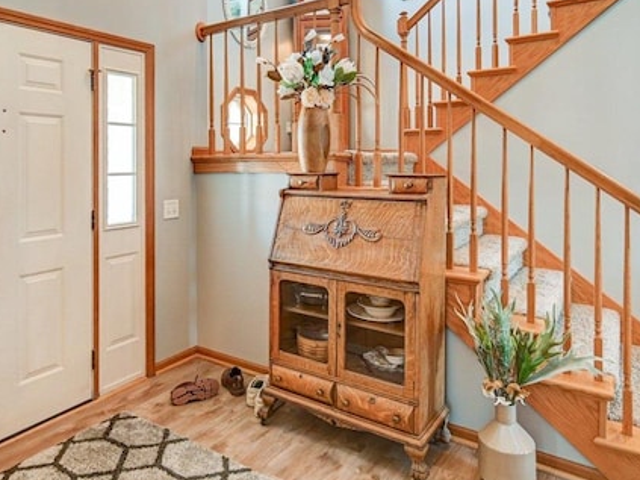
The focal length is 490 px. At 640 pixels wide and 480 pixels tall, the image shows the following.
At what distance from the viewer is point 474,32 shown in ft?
13.0

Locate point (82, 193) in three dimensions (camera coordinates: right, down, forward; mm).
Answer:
(-1296, -257, 2615)

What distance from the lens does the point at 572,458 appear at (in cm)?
209

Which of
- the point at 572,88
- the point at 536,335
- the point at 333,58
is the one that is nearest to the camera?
the point at 536,335

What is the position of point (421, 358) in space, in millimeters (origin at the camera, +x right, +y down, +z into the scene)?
(417, 488, 2056)

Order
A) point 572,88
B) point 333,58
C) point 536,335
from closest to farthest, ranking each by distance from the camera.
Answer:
point 536,335
point 333,58
point 572,88

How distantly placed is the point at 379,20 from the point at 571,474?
387 centimetres

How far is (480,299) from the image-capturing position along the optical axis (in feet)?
7.42

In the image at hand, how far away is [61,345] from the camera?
2.58 meters

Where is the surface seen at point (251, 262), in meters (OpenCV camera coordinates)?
(-0.44, 0.14, 3.08)

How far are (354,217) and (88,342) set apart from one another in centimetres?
168

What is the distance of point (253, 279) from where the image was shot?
309 centimetres

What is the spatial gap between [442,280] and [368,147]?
2.29 metres

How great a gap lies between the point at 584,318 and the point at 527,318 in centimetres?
69

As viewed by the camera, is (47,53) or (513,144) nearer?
(47,53)

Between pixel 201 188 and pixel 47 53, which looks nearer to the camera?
pixel 47 53

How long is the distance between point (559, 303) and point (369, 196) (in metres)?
1.25

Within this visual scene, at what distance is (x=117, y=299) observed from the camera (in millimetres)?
2852

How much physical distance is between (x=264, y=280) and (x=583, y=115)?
7.01 feet

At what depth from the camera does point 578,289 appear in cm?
300

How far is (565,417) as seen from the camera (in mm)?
2074

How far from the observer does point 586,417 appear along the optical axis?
80.0 inches

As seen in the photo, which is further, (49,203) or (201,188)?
(201,188)
